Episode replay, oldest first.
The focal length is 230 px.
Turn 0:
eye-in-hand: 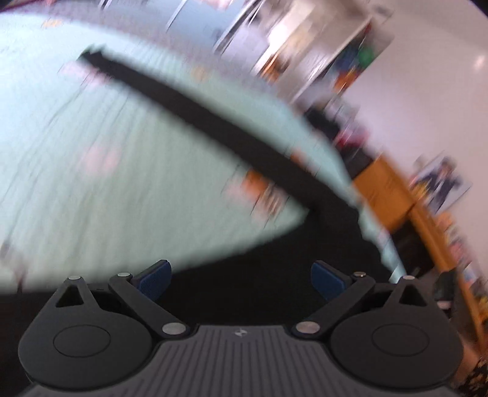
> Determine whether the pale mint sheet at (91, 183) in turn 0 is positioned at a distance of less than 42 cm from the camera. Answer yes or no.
yes
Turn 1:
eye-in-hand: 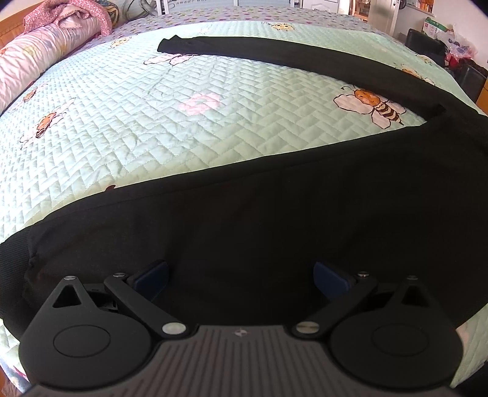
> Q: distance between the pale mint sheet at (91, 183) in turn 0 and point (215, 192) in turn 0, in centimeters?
15.6 cm
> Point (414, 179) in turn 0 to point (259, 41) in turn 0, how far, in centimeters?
198.0 cm
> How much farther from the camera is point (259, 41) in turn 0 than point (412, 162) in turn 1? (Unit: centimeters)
171.6 cm
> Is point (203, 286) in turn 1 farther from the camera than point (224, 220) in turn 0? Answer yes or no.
no
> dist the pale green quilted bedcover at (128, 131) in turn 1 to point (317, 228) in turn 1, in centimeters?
22.3 cm
